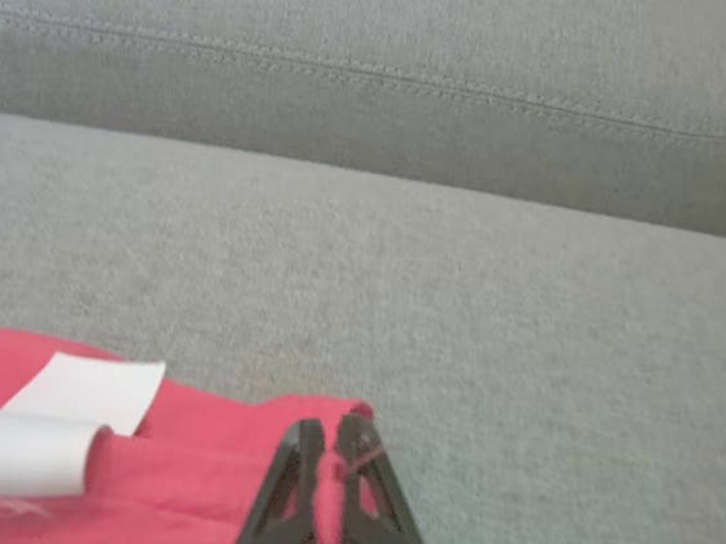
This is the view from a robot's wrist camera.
Q1. Work out how far pixel <109, 149> is from the camera's viewpoint. In centimetres, please. A rough figure will do. Digits only.
A1. 27

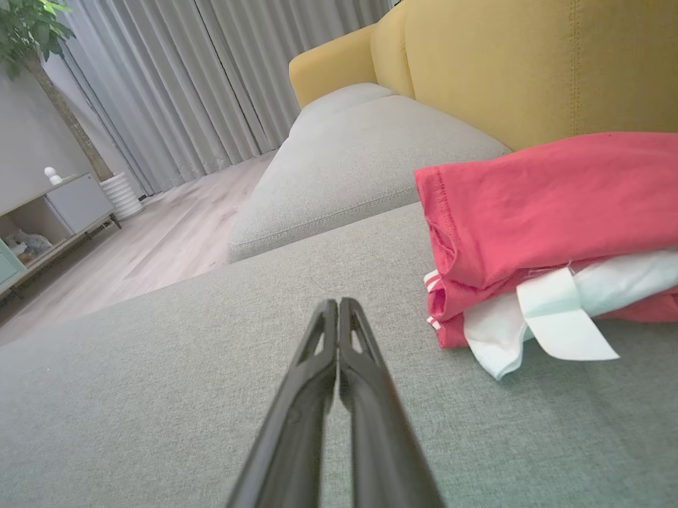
Q2. Work out how far the potted plant seen at <15, 35> is from the camera's viewpoint. In centimetres, please. A rough figure will do. Digits only.
A2. 241

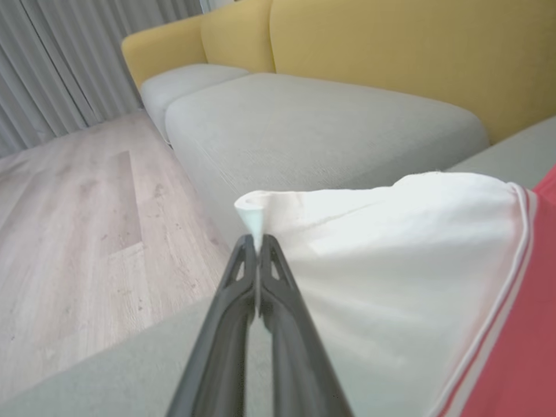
Q3. Work out how far pixel <198, 256> is from the camera's viewpoint. In centimetres, please. A rough figure will do. Digits only.
A3. 90

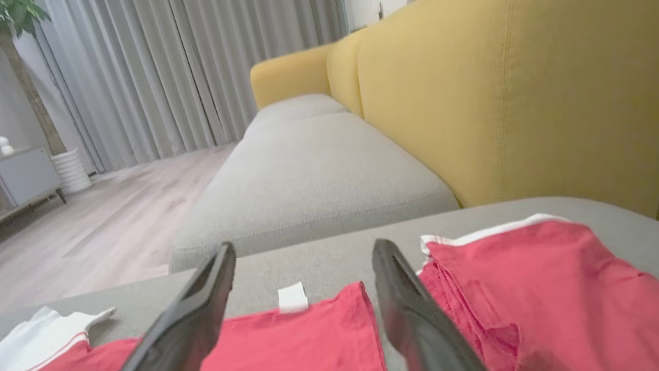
Q4. Work out how far the yellow backrest seen at <516, 72> is from the camera's viewpoint. In centimetres, please. A rough figure will do. Digits only.
A4. 52

